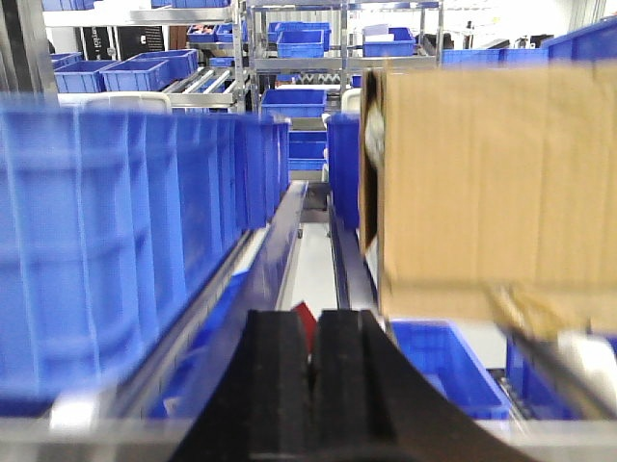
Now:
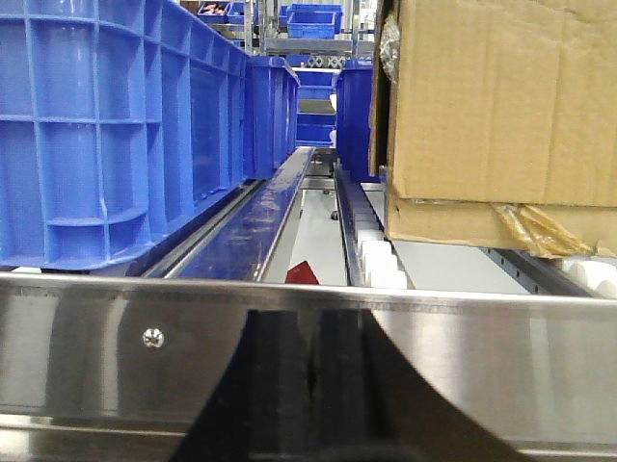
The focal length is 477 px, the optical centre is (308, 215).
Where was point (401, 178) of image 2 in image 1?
[392, 263]
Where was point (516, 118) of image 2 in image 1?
[503, 207]
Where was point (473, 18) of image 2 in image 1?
[456, 112]
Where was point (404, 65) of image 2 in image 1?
[390, 158]
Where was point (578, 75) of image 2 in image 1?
[563, 163]
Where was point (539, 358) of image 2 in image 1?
out of view
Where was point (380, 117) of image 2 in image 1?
[369, 196]
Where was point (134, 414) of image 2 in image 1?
out of view
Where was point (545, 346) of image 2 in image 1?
out of view
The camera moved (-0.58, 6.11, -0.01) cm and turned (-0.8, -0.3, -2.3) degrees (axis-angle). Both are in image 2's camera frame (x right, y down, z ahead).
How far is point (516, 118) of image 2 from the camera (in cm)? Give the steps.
Match in image 1: (503, 207)
Lens distortion: small
With the camera's turn undone = (503, 207) rotated by (0.8, 0.3, 2.3) degrees = (506, 208)
Shift in y = 208 - 118 = 90 px
Pixels from centre = 208 - 215 = -7 px
Depth = (focal length * move down - pixels from centre * move ahead) / shift = (477 * 6.11 - (-7) * (-0.01)) / 90 = (2914.47 - 0.07) / 90 = 2914.4 / 90 = 32.4 cm
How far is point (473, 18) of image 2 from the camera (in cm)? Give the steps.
Match in image 1: (456, 112)
Lens distortion: small
With the camera's turn undone = (456, 112) rotated by (0.8, 0.3, 2.3) degrees = (463, 111)
Shift in y = 111 - 18 = 93 px
Pixels from centre = 111 - 215 = -104 px
Depth = (focal length * move down - pixels from centre * move ahead) / shift = (477 * 6.11 - (-104) * (-0.01)) / 93 = (2914.47 - 1.04) / 93 = 2913.43 / 93 = 31.3 cm
